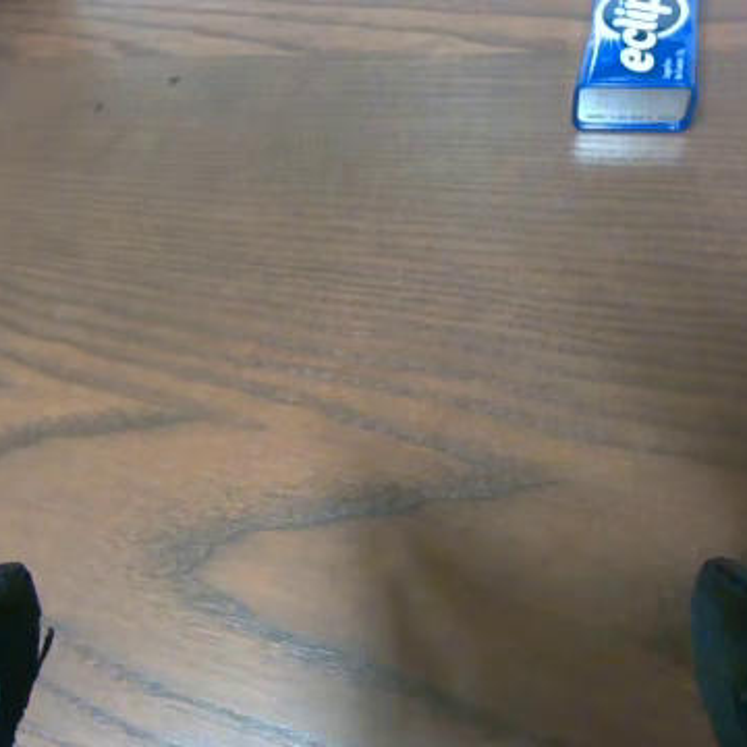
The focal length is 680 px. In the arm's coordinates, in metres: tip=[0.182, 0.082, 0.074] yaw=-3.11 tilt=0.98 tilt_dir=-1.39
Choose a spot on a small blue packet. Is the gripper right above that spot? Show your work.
Small blue packet: pixel (638, 69)
Going straight down, the gripper lands at: (427, 684)
Error right in the picture ≈ 0.083 m
Error up in the picture ≈ 0.183 m
Picture right, in the arm's axes = (cos(yaw), sin(yaw)) = (cos(-3.11), sin(-3.11)) = (-1.000, -0.032)
Picture up, in the arm's axes = (-sin(yaw), cos(yaw)) = (0.032, -1.000)
Move = error right · picture right + error up · picture up = 0.083 · (-1.000, -0.032) + 0.183 · (0.032, -1.000) = (-0.077, -0.186) m
New position = tip + move = (0.182, 0.082) + (-0.077, -0.186) = (0.105, -0.104) m
Length of the move = √((-0.077)² + (-0.186)²) = 0.201 m
Lined up (within 0.02 m)? 0.201 ≥ 0.02, so no
